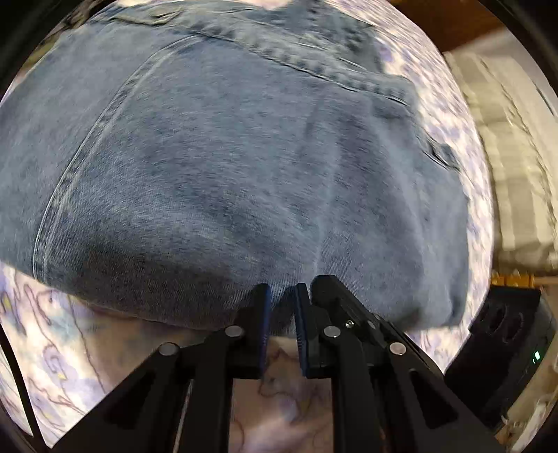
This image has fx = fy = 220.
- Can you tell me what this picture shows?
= A black robotic gripper is positioned over a blue denim garment lying on patterned floral fabric, with a cushion-like item off to the side.
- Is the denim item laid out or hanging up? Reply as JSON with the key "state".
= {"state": "laid out"}
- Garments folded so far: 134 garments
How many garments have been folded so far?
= 134 garments
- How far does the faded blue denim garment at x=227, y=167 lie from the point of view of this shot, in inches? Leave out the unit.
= 4.1
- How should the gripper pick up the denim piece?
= Pinch an edge firmly, then lift slowly.
